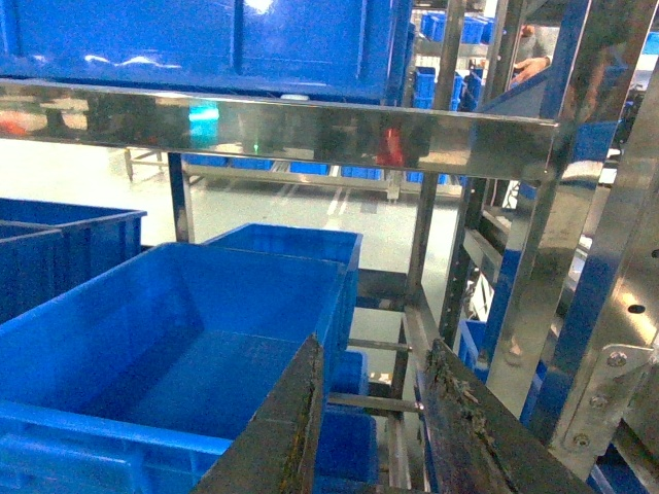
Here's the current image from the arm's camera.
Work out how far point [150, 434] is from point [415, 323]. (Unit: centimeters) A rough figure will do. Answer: About 77 cm apart.
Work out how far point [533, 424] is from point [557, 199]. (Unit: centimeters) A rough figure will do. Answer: About 26 cm apart.
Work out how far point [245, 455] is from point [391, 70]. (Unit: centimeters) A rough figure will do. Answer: About 32 cm apart.
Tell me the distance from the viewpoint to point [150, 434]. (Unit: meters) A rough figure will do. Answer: The camera is 0.28 m from point [150, 434].
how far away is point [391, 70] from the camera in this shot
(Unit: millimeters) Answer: Roughly 323 mm.
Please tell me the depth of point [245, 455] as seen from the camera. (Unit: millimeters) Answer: 65 mm, roughly.
